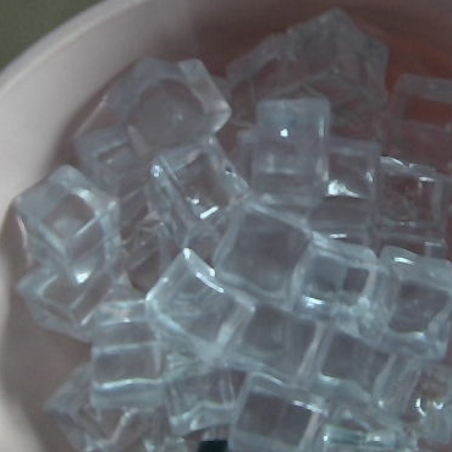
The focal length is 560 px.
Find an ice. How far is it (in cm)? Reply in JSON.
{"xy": [70, 220], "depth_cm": 16.2}
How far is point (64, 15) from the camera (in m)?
0.21
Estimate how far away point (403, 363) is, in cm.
16.5
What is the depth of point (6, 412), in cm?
16.4
